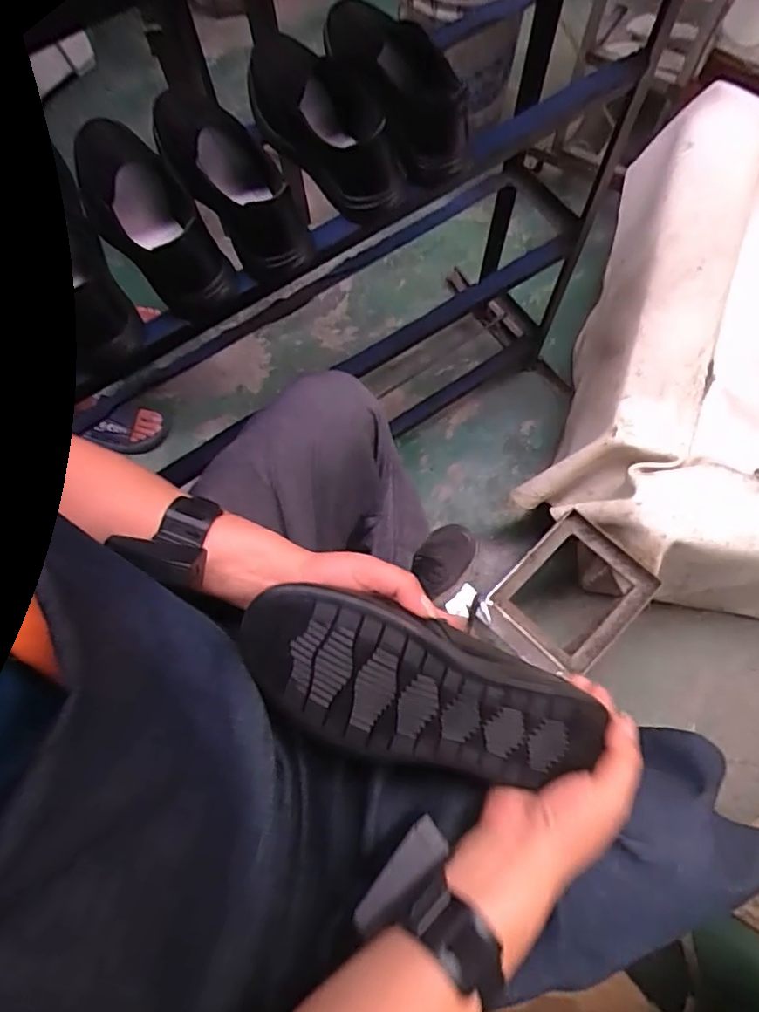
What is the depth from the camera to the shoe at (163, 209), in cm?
61.1
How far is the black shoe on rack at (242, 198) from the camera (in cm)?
62.8
